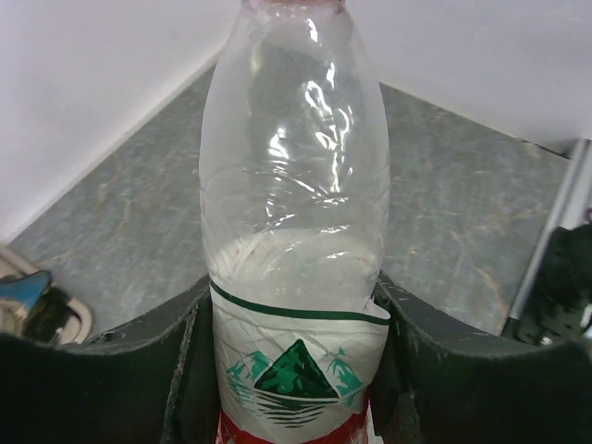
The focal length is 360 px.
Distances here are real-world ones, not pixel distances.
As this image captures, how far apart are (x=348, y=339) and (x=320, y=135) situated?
52 millimetres

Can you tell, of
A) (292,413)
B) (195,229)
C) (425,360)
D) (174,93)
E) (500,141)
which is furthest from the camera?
(174,93)

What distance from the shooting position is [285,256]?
0.295 ft

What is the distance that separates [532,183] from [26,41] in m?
0.800

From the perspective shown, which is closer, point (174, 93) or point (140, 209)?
point (140, 209)

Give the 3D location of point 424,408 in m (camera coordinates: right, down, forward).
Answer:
(0.024, 0.036, 0.069)

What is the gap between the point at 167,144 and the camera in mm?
672

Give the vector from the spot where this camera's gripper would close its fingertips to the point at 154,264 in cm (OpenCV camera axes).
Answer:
(-22.6, 4.4, 40.7)

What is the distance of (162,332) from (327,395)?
0.044 meters

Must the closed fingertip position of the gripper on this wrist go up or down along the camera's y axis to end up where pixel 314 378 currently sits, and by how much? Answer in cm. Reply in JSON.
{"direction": "down", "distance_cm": 2.0}

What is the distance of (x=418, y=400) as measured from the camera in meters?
0.072

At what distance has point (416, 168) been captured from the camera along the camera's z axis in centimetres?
62.5

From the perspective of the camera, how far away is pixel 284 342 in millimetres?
88

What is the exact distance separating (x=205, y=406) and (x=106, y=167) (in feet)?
2.164

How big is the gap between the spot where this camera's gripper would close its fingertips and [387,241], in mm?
431

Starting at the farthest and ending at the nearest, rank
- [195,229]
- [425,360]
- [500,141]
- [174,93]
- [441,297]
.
[174,93] → [500,141] → [195,229] → [441,297] → [425,360]

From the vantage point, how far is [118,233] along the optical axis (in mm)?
585

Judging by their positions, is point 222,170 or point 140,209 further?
point 140,209

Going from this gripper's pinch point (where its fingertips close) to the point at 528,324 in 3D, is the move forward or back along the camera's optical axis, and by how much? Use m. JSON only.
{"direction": "forward", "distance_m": 0.333}

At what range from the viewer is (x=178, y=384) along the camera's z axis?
0.077 m

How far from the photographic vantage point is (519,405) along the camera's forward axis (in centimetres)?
4.5

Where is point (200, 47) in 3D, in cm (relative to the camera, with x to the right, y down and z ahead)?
(-21.8, -37.7, 77.3)

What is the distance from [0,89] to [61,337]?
359 mm

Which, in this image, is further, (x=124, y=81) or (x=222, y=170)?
(x=124, y=81)

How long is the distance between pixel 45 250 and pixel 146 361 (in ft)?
2.103

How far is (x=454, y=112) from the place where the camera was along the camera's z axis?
68.6 cm

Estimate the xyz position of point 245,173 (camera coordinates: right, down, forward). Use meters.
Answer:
(-0.014, -0.013, 0.093)
